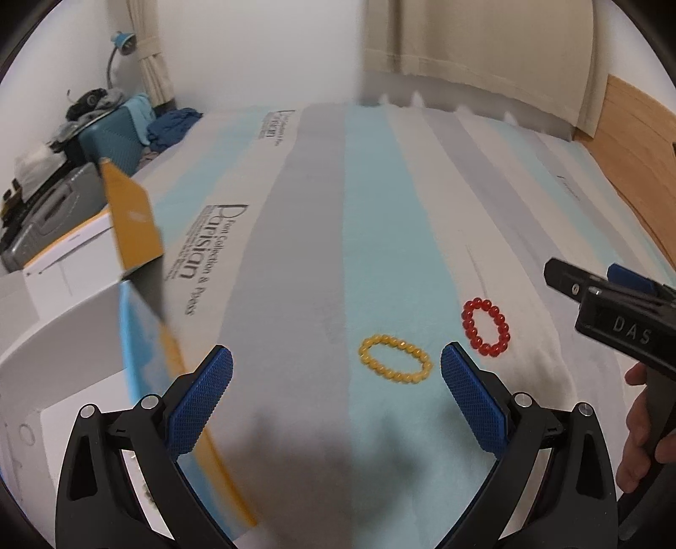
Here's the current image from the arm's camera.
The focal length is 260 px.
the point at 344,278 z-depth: 34.2 cm
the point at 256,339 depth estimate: 27.9 cm
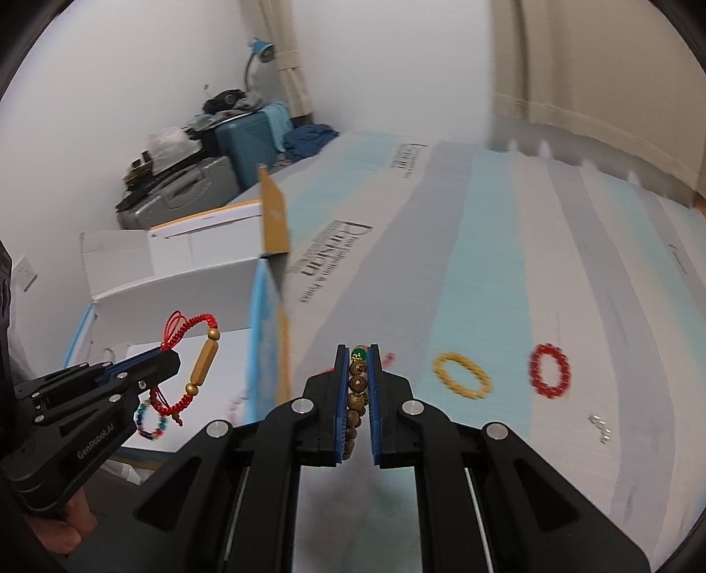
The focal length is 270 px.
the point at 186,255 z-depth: 52.0 cm
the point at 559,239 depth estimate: 50.8 cm
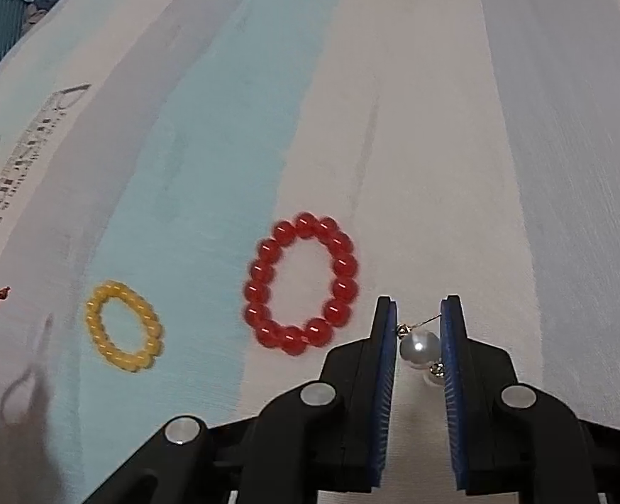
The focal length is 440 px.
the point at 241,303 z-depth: 24.6 cm
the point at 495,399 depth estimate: 7.2 cm
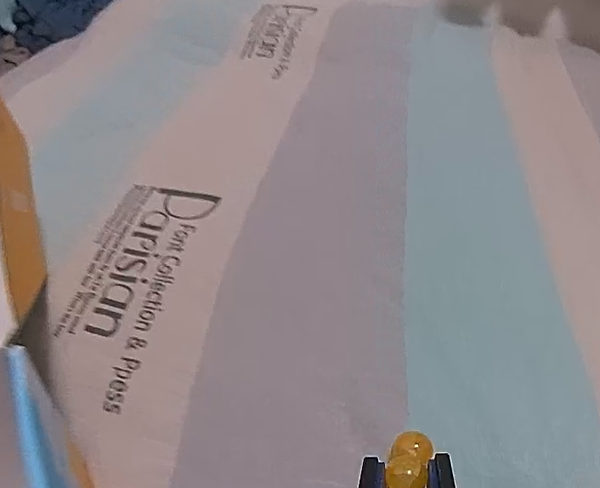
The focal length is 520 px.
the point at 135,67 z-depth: 78.5 cm
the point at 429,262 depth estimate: 45.9 cm
